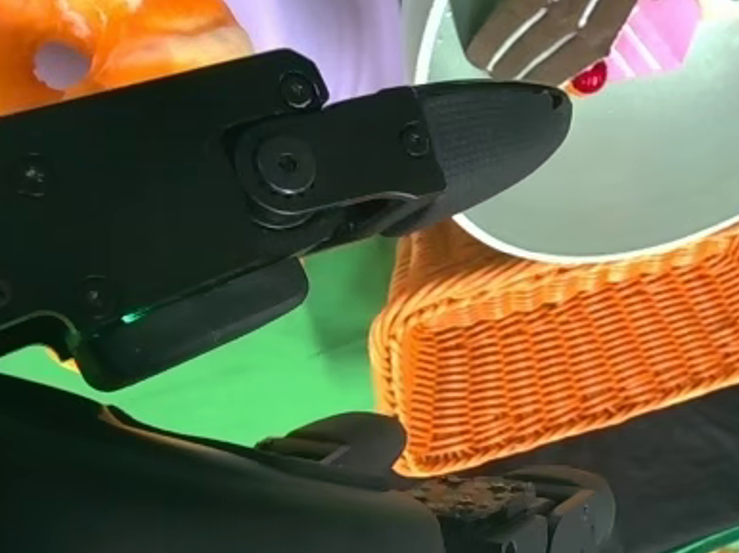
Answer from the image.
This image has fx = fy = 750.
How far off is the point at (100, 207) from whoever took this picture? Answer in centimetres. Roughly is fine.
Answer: 8cm
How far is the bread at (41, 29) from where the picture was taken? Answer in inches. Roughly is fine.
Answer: 9in
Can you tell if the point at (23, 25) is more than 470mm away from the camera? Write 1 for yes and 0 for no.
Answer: 0
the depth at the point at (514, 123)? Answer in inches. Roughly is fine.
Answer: 4in
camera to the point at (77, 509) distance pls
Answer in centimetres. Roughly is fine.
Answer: 6cm
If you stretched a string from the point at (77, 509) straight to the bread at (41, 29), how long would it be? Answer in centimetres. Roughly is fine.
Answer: 21cm
